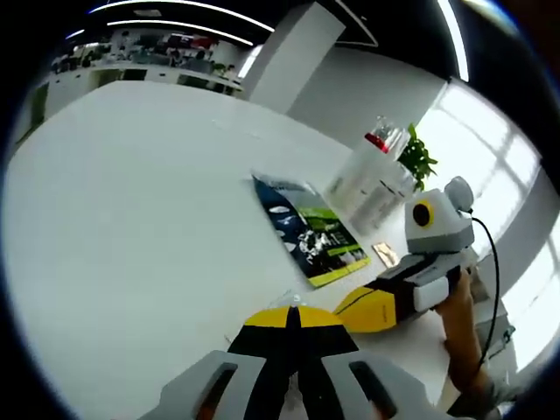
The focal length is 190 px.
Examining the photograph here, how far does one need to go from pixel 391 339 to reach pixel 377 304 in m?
0.09

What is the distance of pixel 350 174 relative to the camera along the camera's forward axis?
0.886 feet

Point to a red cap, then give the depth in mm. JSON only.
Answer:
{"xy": [376, 142], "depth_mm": 236}

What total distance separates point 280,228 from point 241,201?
0.162ft

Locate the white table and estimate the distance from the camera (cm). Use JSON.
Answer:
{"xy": [132, 192], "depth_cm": 11.7}

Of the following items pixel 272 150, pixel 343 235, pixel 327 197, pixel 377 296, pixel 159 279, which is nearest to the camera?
pixel 159 279

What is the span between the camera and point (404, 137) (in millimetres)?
259

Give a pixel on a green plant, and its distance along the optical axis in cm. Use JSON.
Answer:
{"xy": [420, 149], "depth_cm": 71.6}

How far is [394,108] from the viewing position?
1.90 m

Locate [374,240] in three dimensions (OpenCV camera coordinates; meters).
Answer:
(0.142, 0.032, 0.288)

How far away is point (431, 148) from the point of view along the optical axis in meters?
1.66

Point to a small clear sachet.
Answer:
(289,303)

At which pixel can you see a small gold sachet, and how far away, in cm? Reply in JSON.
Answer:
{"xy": [385, 254], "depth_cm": 26.8}

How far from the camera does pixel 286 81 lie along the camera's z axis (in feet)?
6.88

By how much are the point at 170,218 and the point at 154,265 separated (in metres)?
0.04

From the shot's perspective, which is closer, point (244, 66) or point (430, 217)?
point (430, 217)

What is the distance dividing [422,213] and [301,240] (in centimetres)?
12.9

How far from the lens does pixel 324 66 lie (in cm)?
264.2

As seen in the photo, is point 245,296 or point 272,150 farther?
point 272,150

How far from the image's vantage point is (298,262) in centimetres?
16.0

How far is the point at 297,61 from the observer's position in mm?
1888

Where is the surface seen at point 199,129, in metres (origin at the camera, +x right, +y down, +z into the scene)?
(-0.159, -0.163, 0.270)
